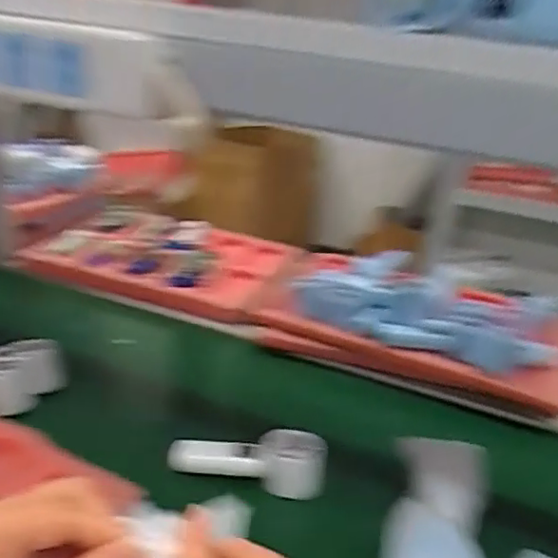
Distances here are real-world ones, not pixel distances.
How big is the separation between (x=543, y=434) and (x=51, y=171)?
3.262 ft

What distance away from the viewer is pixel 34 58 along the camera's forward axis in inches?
16.84

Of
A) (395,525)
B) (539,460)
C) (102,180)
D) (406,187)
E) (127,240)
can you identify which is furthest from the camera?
(406,187)

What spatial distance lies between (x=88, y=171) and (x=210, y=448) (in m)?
0.764

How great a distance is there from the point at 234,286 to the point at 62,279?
0.998ft

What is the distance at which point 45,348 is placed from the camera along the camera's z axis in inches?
29.93

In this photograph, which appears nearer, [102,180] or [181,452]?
[181,452]

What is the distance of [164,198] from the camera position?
8.806 feet

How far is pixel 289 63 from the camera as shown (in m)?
0.423

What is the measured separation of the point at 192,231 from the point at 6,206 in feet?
1.157

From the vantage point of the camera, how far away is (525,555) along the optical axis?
477mm

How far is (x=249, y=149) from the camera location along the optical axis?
2.189m

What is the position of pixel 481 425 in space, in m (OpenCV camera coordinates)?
(0.279, 0.203, 0.824)

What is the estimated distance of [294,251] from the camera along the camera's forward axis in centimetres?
119.8

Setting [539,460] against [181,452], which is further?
[539,460]

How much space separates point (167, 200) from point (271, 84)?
226.6cm

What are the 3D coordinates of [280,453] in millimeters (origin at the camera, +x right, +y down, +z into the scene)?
(2, 191, 639)

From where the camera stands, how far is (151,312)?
101.7cm

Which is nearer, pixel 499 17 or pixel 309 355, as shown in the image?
pixel 499 17

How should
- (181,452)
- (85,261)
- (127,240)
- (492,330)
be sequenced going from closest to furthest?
(181,452) < (492,330) < (85,261) < (127,240)

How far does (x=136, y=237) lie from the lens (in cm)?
117.8

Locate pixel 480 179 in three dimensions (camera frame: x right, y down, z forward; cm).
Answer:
(64.2, -31.2, 200.0)

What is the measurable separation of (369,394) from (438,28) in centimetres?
58.2
